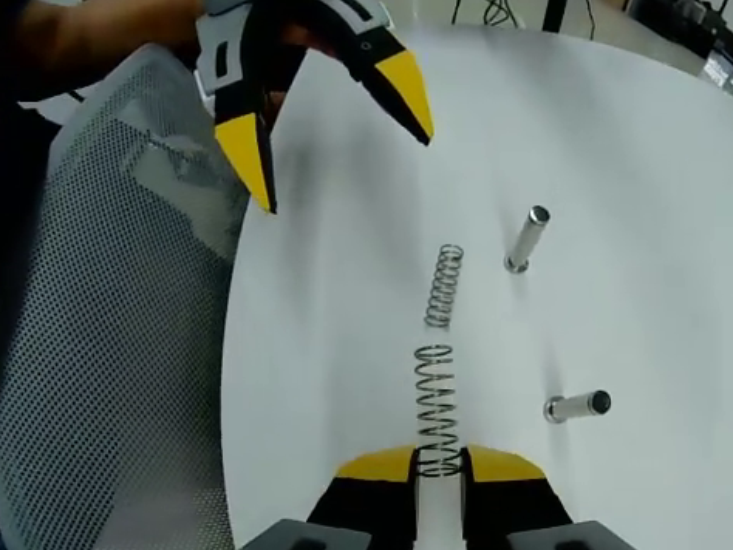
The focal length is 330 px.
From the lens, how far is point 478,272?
0.204 m

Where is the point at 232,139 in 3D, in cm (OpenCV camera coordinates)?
(-6.2, -6.1, 13.1)

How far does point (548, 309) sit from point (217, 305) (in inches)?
10.27

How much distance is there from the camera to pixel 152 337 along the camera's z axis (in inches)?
8.14

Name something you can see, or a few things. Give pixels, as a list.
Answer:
- grey mesh chair (124, 329)

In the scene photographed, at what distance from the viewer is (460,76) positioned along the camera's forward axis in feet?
1.033

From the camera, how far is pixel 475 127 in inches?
10.58

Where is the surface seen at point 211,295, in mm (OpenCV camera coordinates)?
(-137, 15, 266)

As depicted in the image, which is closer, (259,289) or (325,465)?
(325,465)

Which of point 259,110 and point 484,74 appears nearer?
point 259,110

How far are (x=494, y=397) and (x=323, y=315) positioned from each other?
11.6cm

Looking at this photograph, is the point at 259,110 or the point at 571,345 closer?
the point at 259,110

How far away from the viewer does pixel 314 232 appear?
9.46 inches

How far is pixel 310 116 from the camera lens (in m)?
0.313

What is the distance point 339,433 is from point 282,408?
40mm

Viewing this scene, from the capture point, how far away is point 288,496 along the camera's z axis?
0.161 m

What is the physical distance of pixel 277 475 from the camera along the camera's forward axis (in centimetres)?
16.9

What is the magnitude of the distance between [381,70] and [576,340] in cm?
19.1
